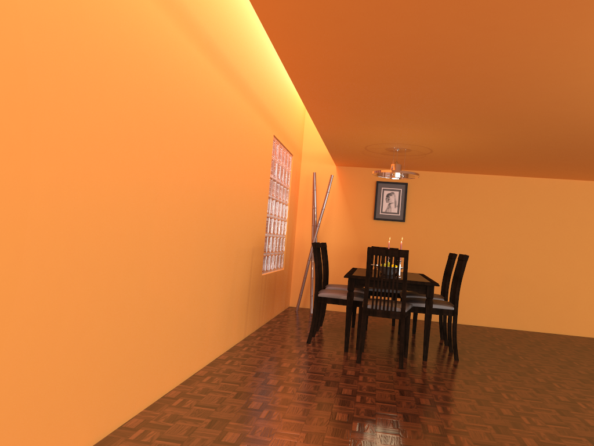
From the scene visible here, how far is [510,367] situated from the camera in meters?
3.78

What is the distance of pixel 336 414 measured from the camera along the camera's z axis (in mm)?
2453

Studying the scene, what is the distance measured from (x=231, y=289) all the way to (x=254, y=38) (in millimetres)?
1785

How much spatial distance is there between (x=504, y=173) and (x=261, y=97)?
311cm

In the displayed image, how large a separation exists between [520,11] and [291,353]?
103 inches

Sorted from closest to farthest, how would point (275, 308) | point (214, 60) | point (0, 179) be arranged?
point (0, 179) → point (214, 60) → point (275, 308)

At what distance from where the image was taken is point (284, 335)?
429 cm

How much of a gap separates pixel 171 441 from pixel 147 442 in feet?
0.29

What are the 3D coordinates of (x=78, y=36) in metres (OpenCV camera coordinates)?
(-0.69, -0.59, 1.61)

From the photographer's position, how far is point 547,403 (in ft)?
9.62

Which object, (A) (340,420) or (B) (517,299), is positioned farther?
(B) (517,299)

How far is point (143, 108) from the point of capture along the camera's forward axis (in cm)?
209

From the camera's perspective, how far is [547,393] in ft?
10.3

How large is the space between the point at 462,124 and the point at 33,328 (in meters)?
3.05

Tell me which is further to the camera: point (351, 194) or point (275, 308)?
point (351, 194)

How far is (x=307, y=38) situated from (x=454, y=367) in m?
2.51

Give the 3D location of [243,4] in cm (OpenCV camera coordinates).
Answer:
(-35, -142, 335)

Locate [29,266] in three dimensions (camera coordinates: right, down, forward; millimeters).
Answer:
(-764, 124, 1472)

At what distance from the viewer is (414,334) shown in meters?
4.90

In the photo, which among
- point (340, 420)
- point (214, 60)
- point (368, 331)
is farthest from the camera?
point (368, 331)

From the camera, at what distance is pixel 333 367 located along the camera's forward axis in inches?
132

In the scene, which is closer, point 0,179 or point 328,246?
point 0,179

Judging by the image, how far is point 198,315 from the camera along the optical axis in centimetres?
294
